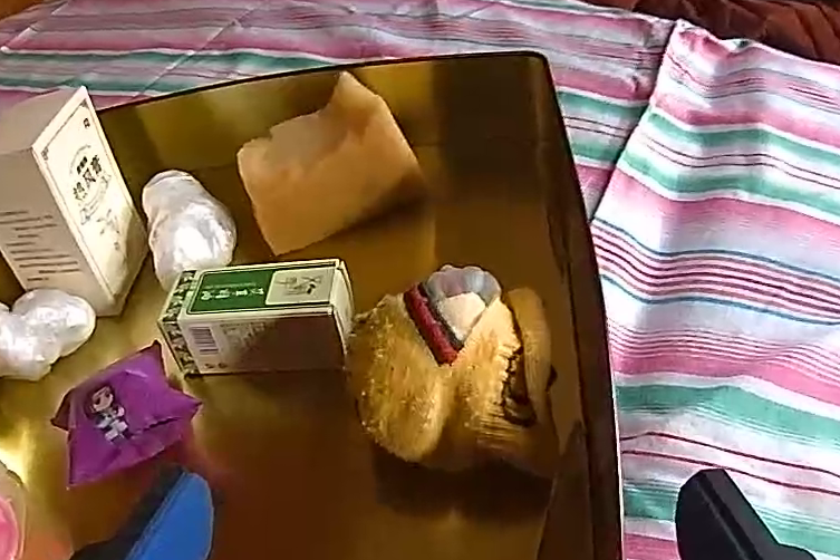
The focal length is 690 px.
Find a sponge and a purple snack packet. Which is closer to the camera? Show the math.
Sponge: at (324, 173), depth: about 29.3 cm
Purple snack packet: at (125, 414), depth: about 21.6 cm
Comparison: 21.6 < 29.3
Closer to the camera: purple snack packet
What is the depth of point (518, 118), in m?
0.339
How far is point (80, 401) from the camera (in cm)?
22.0
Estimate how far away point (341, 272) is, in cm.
26.5
